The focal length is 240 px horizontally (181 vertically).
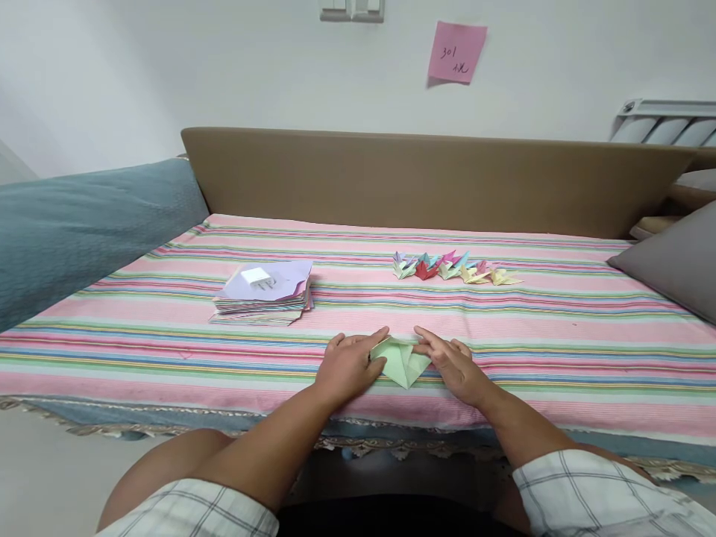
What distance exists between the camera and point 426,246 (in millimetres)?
620

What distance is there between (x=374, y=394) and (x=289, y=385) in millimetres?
119

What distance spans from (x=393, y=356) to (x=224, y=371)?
0.249 m

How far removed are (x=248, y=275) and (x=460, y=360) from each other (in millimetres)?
386

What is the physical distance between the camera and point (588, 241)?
737mm

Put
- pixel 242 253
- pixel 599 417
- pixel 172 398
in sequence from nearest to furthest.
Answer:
pixel 599 417 < pixel 172 398 < pixel 242 253

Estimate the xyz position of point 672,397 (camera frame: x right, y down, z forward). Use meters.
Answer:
(0.434, 0.237, 0.292)

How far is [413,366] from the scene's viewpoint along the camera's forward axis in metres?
0.343

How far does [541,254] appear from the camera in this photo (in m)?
0.680

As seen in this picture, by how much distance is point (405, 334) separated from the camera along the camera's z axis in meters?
0.396

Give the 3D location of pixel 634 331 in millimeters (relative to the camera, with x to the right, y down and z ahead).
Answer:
(504, 153, 391)

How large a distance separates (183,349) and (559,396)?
55.7 centimetres

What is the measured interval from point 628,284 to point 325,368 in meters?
0.735

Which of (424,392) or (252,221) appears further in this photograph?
(252,221)

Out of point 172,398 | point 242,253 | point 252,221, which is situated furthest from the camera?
point 252,221

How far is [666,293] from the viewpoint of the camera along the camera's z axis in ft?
1.611

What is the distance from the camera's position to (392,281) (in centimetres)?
54.6

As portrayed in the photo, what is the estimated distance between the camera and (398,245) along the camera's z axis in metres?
0.604

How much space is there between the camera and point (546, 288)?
0.507 m

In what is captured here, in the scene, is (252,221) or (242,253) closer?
(242,253)

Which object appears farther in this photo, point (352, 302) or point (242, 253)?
point (242, 253)

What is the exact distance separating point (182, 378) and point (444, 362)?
0.369 m

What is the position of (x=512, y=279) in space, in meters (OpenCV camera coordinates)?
(0.360, 0.034, 0.525)
